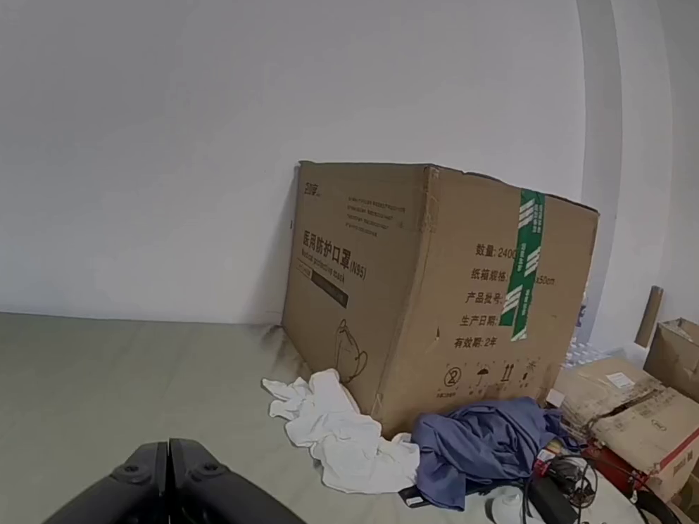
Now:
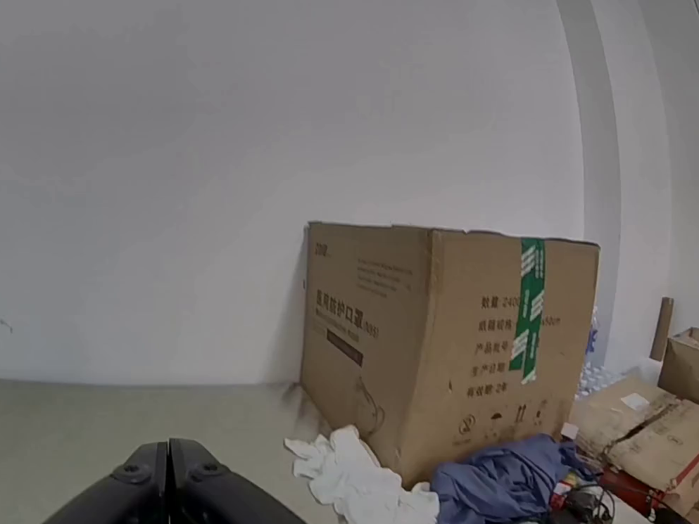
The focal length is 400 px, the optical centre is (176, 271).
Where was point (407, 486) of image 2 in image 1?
[387, 435]
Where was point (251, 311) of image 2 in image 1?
[235, 248]
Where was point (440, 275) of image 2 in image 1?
[434, 213]
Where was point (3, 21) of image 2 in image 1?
out of view
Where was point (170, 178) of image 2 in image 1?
[158, 107]
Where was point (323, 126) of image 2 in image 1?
[320, 64]
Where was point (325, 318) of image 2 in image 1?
[311, 258]
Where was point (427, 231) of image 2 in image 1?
[424, 167]
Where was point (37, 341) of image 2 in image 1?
[15, 272]
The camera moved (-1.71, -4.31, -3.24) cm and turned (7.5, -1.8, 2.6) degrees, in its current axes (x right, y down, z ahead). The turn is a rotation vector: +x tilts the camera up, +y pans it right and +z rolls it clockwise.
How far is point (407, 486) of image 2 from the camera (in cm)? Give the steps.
Same point in image 1: (387, 435)
Lens distortion: too large to triangulate
Depth by eye: about 59.5 cm
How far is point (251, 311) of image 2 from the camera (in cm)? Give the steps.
Same point in image 1: (235, 248)
Lens distortion: small
Corrected for the turn = (235, 248) rotated by (-7.5, 1.8, -2.6) degrees = (248, 297)
Shift in y = 297 - 311 = -14 px
Pixels from centre = 297 - 271 = 26 px
Depth = (focal length * move down - pixels from centre * move ahead) / shift = (400 * (-4.31) - 26 * (-3.24)) / (-14) = (-1724 - (-84.24)) / (-14) = -1639.76 / (-14) = 117.1 cm
